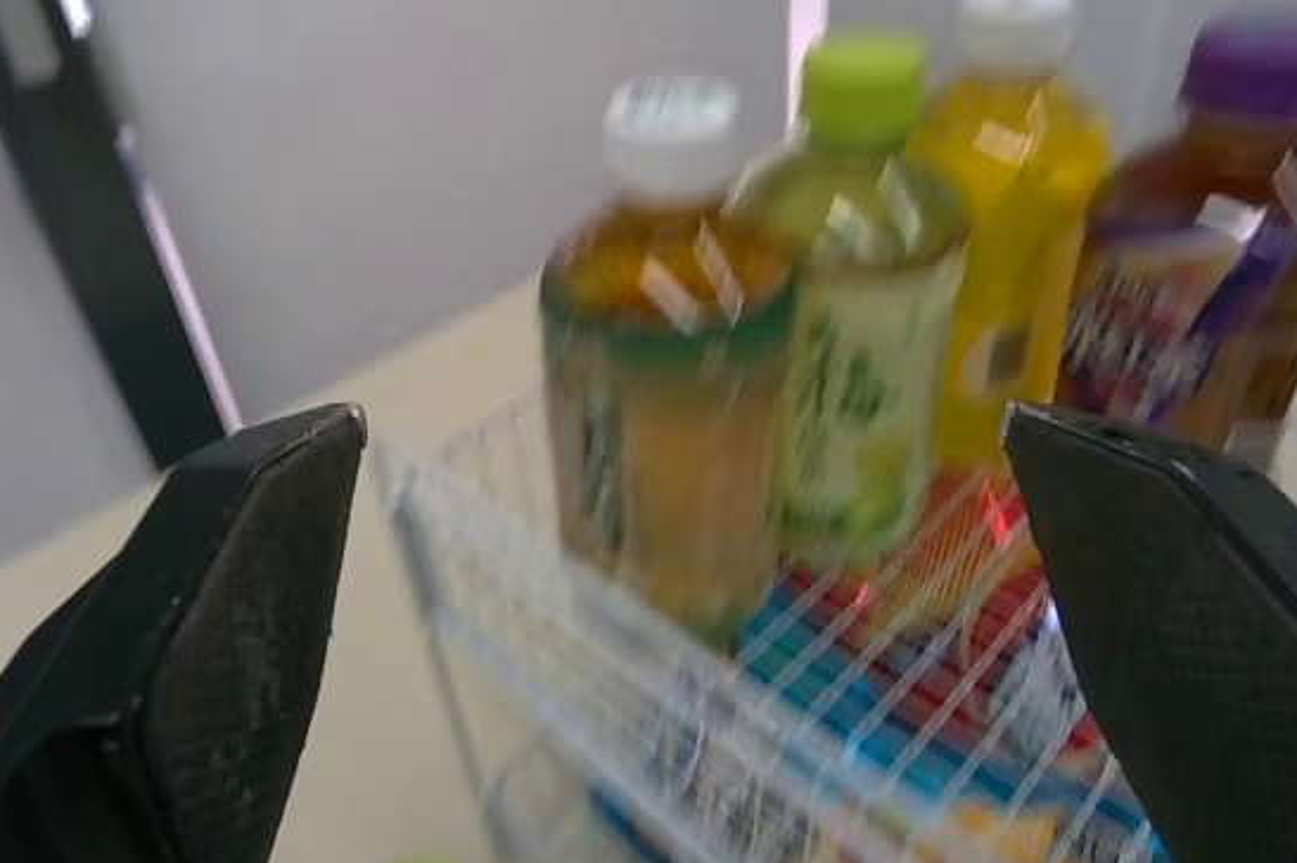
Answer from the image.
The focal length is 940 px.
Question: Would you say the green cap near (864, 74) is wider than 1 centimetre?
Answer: yes

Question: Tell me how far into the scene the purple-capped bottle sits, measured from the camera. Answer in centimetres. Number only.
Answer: 23.2

